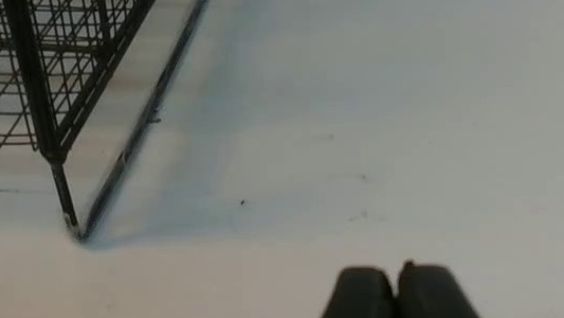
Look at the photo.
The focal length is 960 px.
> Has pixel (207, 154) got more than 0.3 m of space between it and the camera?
Yes.
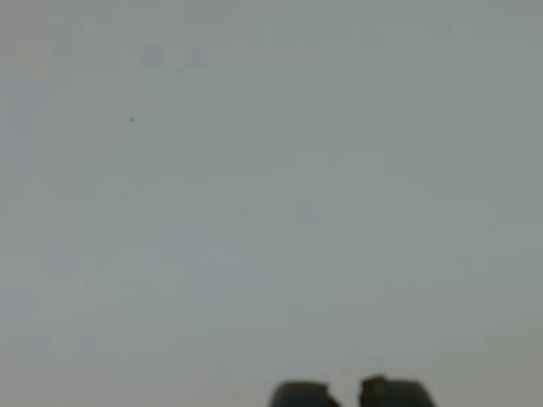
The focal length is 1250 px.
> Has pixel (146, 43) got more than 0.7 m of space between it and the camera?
No.
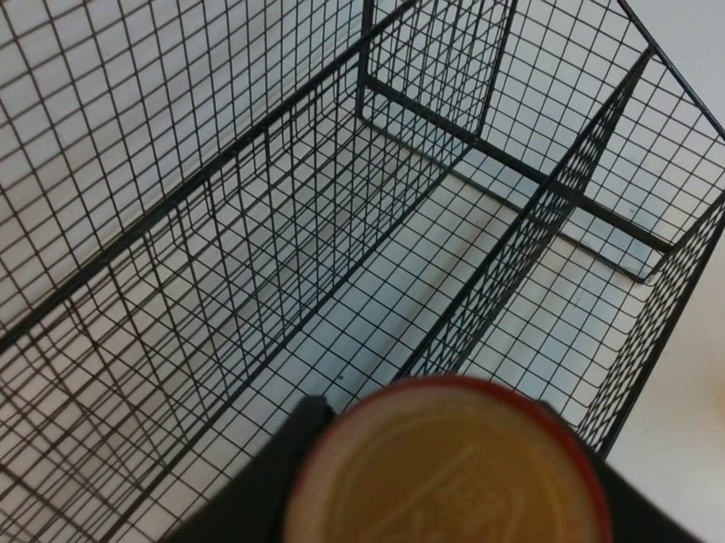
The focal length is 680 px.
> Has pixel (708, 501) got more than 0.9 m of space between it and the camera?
No.
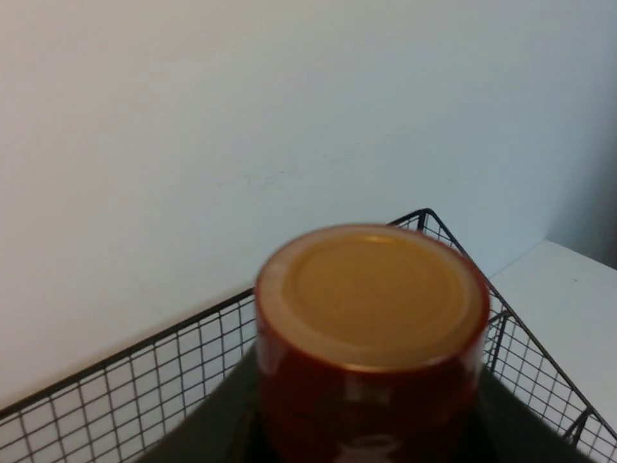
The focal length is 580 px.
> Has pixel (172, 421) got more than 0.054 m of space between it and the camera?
Yes.
